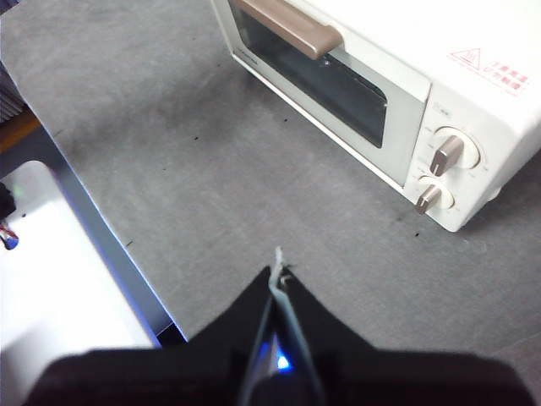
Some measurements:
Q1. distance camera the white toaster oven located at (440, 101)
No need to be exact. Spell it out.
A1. twenty-five centimetres

